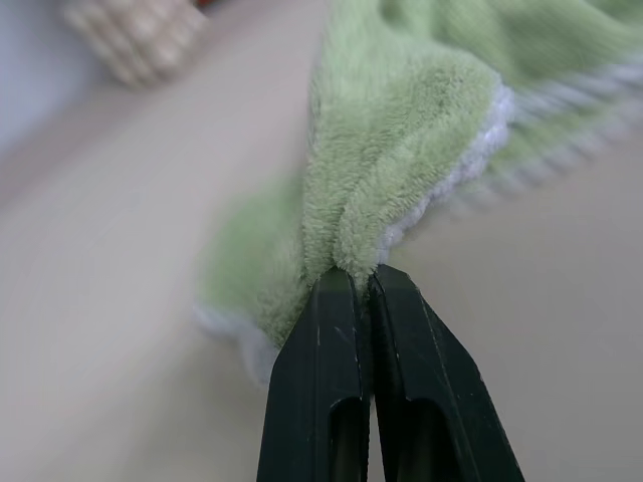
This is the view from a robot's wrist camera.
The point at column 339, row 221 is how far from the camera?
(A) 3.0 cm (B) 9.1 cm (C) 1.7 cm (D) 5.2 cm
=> B
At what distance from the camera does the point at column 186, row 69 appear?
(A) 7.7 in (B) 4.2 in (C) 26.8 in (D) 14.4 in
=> D
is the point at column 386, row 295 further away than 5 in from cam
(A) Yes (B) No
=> B
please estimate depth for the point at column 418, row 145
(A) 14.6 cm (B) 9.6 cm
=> B
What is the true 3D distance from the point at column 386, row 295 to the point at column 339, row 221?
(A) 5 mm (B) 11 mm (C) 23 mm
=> C
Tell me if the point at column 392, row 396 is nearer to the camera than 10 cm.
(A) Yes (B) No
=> A
